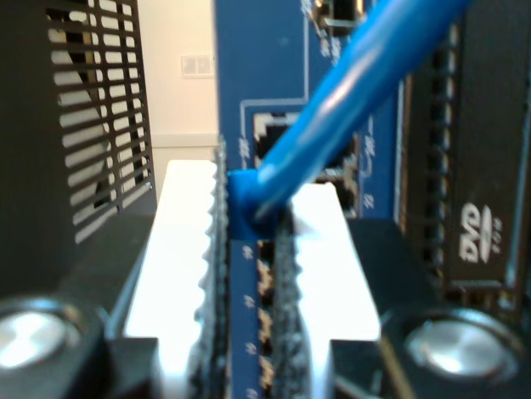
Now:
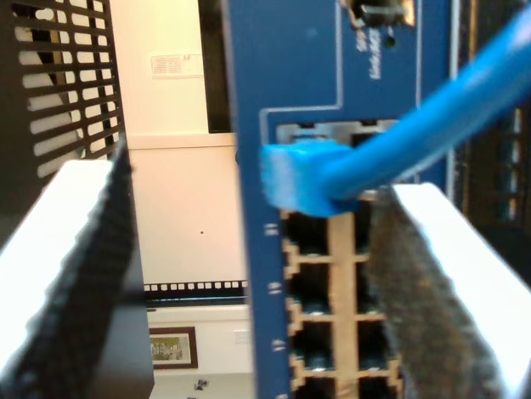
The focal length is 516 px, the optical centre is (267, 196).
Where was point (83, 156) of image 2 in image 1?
[109, 149]
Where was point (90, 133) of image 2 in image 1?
[116, 127]
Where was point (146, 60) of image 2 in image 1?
[176, 60]
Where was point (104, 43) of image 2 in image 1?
[132, 45]
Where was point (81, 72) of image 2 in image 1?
[109, 71]
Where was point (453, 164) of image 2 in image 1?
[399, 150]
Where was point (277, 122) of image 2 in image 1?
[254, 112]
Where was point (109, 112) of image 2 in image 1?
[134, 109]
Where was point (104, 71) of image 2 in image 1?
[131, 70]
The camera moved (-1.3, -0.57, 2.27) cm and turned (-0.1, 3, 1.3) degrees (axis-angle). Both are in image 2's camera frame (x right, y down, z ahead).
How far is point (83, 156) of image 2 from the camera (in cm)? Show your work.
In image 1: (109, 149)
Lens distortion: small
With the camera's turn undone = (109, 149) rotated by (0.1, -3, -1.3) degrees = (78, 151)
Disparity in x = 78 - 83 = -5 px, too small to triangulate
Estimated depth ≈ 42.6 cm
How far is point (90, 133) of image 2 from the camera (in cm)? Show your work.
In image 1: (116, 127)
Lens distortion: small
With the camera's turn undone = (116, 127) rotated by (0.1, -3, -1.3) degrees = (85, 129)
Disparity in x = 85 - 90 = -5 px, too small to triangulate
Estimated depth ≈ 44.7 cm
